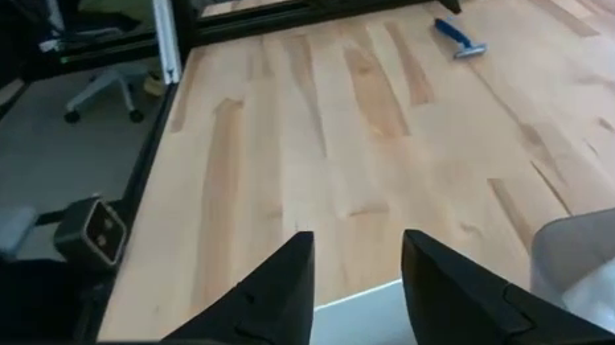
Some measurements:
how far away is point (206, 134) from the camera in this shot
49.5 cm.
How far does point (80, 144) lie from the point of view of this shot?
218.6 cm.
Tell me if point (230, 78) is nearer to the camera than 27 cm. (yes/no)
No.
